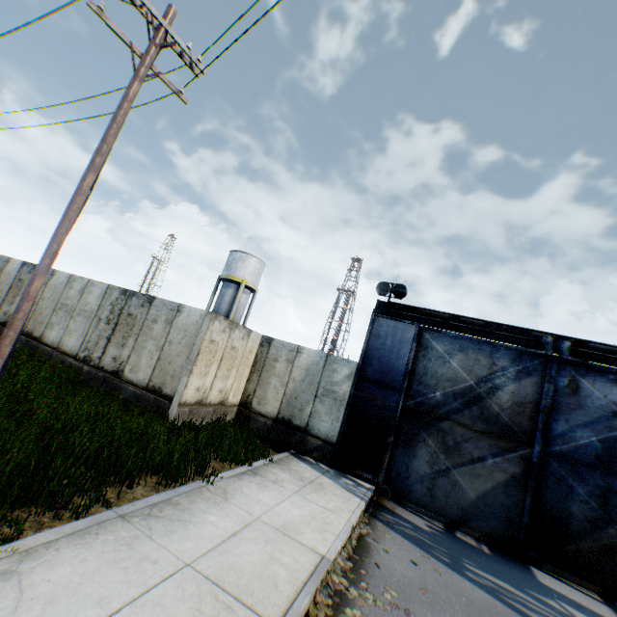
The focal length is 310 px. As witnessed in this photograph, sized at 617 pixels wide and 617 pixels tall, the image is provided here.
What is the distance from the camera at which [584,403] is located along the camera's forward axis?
28.6 feet

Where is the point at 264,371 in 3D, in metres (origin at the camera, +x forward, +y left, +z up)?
(12.18, 1.73, -2.49)

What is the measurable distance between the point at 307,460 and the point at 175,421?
14.4 ft

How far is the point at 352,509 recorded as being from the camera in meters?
7.42

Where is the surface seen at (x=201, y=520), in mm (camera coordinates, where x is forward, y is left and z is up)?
(5039, 1740, -3456)

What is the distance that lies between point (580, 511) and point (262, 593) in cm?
895

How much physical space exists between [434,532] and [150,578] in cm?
743

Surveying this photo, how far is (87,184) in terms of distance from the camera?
249 inches

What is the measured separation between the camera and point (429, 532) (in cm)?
805

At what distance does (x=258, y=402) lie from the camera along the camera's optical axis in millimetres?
11883

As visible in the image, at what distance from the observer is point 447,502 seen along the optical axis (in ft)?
29.9

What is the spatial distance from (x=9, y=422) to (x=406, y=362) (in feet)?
32.8

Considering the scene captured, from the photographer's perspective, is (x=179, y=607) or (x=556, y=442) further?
(x=556, y=442)

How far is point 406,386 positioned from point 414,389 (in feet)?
0.88

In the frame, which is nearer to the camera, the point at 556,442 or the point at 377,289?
the point at 556,442

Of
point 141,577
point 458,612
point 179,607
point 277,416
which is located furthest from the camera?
point 277,416

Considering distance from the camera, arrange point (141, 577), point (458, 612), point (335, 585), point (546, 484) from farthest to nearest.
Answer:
point (546, 484) → point (458, 612) → point (335, 585) → point (141, 577)

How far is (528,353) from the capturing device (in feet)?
31.3

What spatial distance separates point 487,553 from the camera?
7.88 metres

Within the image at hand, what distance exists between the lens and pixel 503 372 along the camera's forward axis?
9555mm

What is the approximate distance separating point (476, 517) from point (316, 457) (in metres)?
4.92

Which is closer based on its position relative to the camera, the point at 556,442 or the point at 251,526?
the point at 251,526

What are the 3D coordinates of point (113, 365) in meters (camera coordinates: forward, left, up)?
(10.50, 6.64, -1.95)
